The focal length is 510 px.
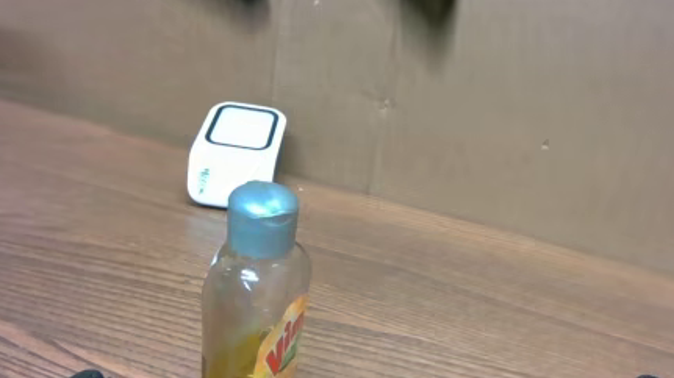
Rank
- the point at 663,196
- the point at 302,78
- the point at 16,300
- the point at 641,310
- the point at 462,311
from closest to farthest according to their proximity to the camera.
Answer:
the point at 16,300, the point at 462,311, the point at 641,310, the point at 663,196, the point at 302,78

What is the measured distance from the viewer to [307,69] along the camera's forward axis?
637 mm

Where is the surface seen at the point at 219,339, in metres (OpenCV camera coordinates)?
(-0.052, 0.069, 0.232)

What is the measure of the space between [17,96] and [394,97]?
1.970 feet

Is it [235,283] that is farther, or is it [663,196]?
[663,196]

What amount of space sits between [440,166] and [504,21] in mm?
180

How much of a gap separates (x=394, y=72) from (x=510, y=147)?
16.1 cm

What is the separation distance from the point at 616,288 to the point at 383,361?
0.304m

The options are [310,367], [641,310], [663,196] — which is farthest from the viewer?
[663,196]

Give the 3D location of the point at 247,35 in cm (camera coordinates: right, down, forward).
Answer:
(-10.8, -19.0, 65.1)

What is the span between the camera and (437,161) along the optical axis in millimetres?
617

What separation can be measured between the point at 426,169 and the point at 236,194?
42.7cm

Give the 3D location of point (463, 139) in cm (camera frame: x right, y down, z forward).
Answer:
(15.2, -5.8, 59.7)

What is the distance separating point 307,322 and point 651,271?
0.428 metres

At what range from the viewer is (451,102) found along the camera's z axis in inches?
23.13

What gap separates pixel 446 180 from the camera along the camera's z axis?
0.620m

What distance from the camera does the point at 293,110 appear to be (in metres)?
0.663

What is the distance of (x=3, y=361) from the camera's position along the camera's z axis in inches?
13.17

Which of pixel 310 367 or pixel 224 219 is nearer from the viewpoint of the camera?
pixel 310 367

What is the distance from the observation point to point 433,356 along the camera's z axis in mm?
383

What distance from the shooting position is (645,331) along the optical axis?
448 mm

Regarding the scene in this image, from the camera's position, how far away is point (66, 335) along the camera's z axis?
0.363 metres

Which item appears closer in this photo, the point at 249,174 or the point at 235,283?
the point at 235,283
